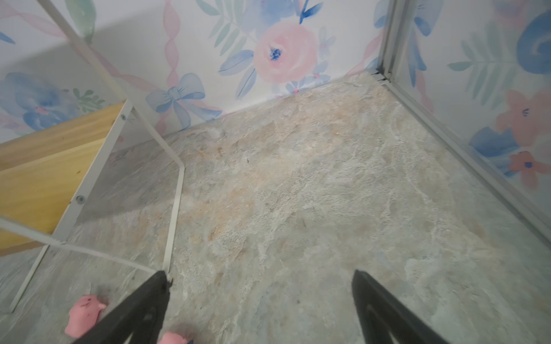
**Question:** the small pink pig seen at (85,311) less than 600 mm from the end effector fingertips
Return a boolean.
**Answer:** True

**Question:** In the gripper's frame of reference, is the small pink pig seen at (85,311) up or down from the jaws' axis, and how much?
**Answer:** 189 mm down

